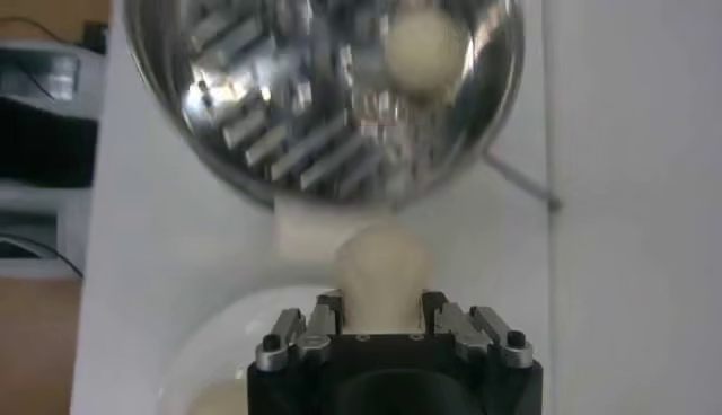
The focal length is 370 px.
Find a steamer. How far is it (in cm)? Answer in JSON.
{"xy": [295, 134], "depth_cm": 32.6}
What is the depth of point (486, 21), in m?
0.310
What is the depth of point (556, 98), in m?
0.540
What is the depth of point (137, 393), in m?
0.413
